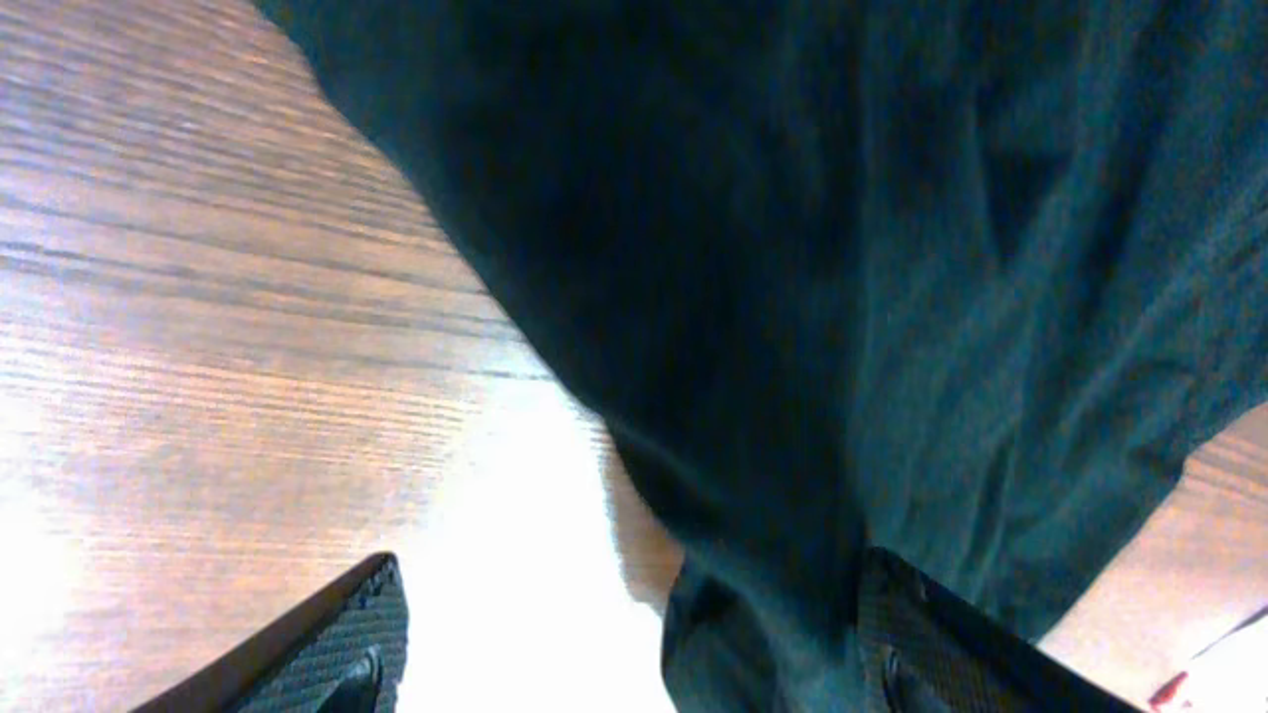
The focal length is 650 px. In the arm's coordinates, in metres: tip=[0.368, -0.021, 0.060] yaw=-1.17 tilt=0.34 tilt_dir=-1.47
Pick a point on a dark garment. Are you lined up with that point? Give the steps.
Dark garment: pixel (856, 230)
Spot straight below the gripper: (533, 339)
Gap right in the picture ≈ 0.086 m
Gap up in the picture ≈ 0.019 m
Picture right, in the arm's axes = (cos(yaw), sin(yaw)) = (cos(-1.17), sin(-1.17)) = (0.390, -0.921)
Picture up, in the arm's axes = (-sin(yaw), cos(yaw)) = (0.921, 0.390)
Move = gap right × picture right + gap up × picture up = 0.086 × (0.390, -0.921) + 0.019 × (0.921, 0.390) = (0.051, -0.072) m
Target = tip + move = (0.368, -0.021) + (0.051, -0.072) = (0.419, -0.093) m
Length of the move = √(0.051² + (-0.072)²) = 0.088 m
Lined up (within 0.02 m)? 0.088 ≥ 0.02, so no
